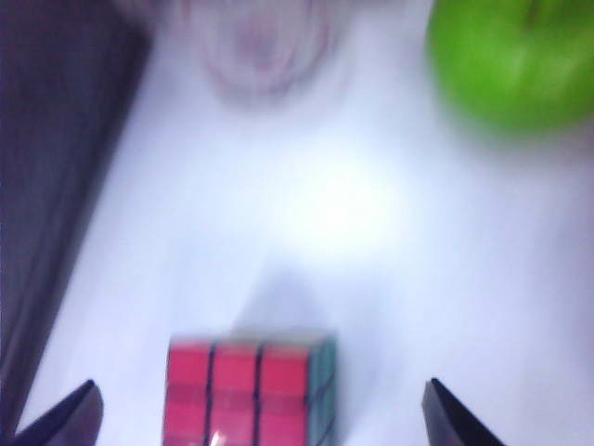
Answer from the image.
Input: what depth is the point at [234, 65] at
Output: The point at [234, 65] sits about 250 millimetres away.
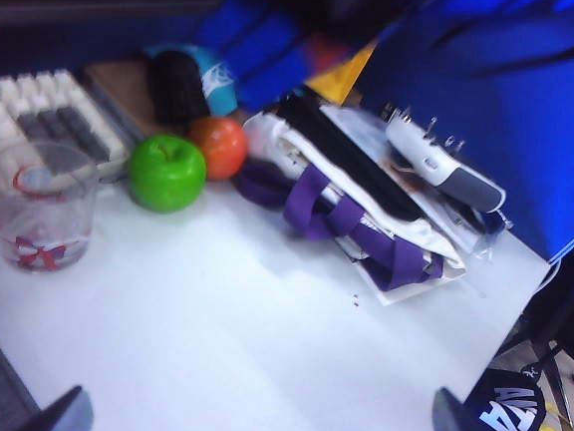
Input: what depth is the point at [416, 190] at
Output: The point at [416, 190] sits about 615 millimetres away.
